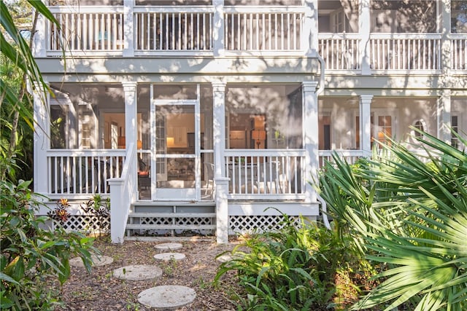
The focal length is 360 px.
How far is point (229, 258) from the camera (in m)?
5.21
